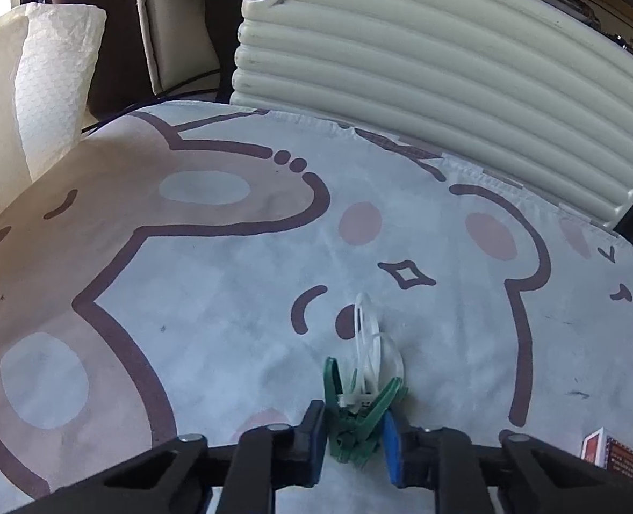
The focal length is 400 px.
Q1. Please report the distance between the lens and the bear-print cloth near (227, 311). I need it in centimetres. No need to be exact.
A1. 21 centimetres

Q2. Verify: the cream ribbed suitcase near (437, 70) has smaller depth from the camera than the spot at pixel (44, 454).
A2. no

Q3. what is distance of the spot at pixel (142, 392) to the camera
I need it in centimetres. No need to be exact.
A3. 17 centimetres

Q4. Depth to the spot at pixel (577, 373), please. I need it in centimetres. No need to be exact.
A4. 21 centimetres

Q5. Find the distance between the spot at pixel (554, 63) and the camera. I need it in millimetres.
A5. 262 millimetres

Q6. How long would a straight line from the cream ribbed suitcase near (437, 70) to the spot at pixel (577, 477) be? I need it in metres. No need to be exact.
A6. 0.32 metres

